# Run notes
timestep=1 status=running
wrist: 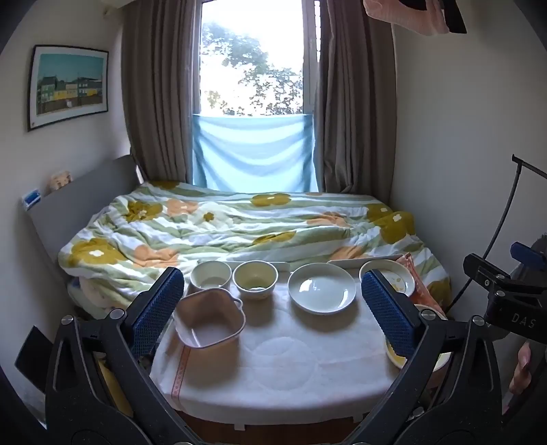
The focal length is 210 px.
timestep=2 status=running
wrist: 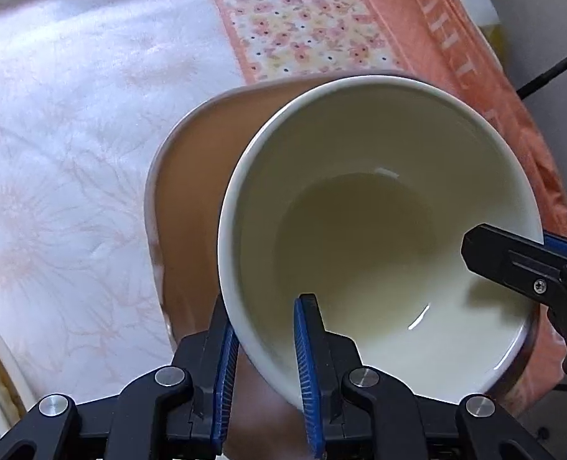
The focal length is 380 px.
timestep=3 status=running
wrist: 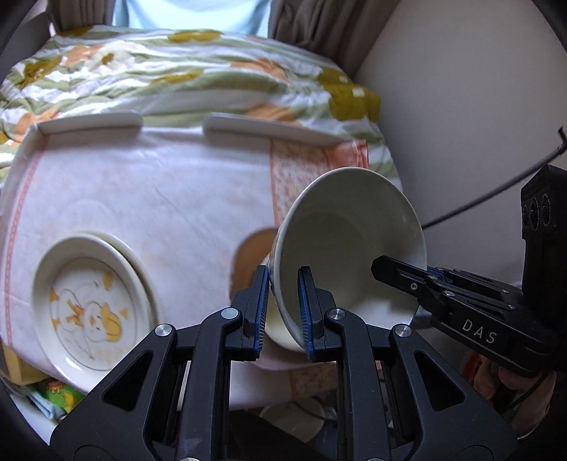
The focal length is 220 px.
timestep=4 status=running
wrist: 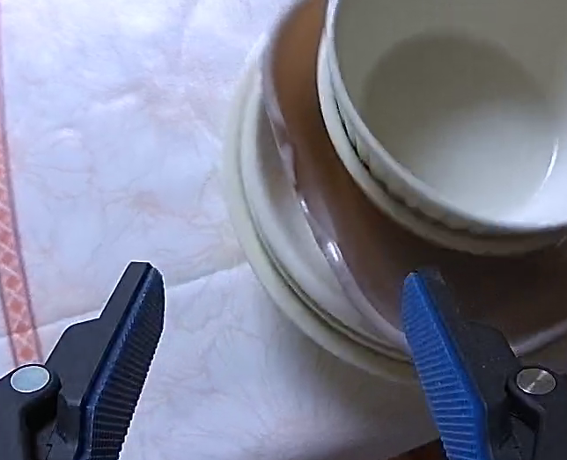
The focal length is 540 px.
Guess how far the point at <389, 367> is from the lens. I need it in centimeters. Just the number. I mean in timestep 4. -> 20.2
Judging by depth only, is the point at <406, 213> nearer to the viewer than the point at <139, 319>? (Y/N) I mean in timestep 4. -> N.
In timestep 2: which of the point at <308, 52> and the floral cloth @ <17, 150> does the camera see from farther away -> point at <308, 52>
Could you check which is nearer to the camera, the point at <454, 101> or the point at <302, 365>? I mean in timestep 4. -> point at <454, 101>
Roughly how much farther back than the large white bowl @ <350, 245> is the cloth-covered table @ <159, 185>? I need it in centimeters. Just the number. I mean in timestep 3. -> 10.5
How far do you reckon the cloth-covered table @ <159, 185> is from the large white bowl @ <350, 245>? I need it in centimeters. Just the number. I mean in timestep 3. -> 25.4
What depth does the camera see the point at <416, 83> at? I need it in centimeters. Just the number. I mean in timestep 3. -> 71.2
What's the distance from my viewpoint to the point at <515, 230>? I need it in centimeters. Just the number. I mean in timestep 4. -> 14.2
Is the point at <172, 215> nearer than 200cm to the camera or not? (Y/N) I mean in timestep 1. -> Y.
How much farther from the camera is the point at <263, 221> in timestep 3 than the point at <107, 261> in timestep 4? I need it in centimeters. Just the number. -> 4.7
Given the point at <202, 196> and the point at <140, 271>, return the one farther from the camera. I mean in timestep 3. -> point at <202, 196>
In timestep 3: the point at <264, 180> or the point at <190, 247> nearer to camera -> point at <190, 247>
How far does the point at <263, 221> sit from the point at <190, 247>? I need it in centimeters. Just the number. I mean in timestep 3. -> 10.5
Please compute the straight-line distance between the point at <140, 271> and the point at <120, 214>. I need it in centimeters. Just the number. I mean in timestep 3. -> 9.8
